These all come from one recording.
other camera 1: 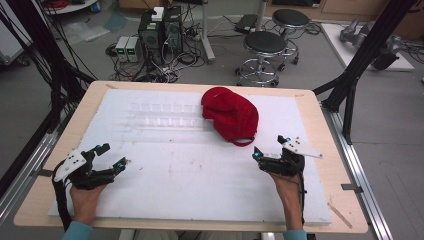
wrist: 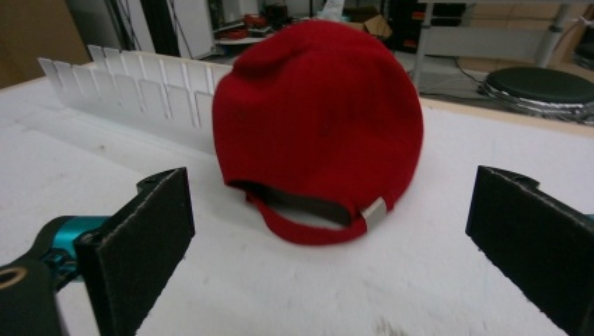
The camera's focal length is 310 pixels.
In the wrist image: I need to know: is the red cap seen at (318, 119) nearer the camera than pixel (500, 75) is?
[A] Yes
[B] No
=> [A] Yes
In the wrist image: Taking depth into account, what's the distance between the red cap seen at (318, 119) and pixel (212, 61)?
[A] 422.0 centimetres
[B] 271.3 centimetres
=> [B] 271.3 centimetres
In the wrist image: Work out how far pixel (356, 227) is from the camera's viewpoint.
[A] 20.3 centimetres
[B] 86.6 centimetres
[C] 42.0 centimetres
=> [A] 20.3 centimetres
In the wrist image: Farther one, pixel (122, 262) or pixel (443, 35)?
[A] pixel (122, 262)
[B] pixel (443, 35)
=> [B] pixel (443, 35)
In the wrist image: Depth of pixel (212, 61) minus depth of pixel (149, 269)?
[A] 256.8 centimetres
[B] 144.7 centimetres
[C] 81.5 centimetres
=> [A] 256.8 centimetres
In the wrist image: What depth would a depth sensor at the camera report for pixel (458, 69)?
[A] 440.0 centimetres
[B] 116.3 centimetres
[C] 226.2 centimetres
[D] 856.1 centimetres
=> [C] 226.2 centimetres
